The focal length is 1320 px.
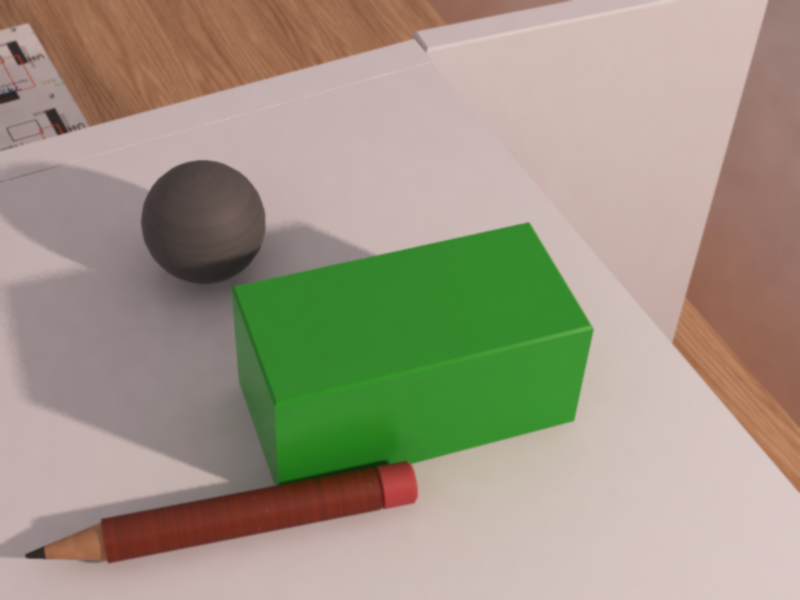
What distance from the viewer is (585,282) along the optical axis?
44.2 centimetres

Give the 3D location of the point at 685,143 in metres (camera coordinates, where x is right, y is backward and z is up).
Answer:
(0.136, -0.628, 0.074)

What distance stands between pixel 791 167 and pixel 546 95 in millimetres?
528

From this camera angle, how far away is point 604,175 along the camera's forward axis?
2.042 ft

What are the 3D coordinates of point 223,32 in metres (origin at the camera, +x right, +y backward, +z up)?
(-0.166, -1.244, 0.252)

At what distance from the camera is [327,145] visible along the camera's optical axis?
485 mm

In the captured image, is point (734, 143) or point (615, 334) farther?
point (734, 143)

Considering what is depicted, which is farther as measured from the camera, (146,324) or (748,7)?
(748,7)

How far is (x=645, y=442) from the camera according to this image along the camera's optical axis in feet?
1.299

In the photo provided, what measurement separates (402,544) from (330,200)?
144 millimetres

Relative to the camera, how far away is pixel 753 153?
3.537ft

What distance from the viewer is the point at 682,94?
603 millimetres

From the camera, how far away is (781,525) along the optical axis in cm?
37.7

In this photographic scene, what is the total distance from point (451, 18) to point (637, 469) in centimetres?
118.7

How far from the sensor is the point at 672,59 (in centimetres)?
58.5

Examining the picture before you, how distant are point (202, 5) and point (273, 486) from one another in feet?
3.210

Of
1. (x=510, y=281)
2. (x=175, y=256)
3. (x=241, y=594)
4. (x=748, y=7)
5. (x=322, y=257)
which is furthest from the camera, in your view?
(x=748, y=7)
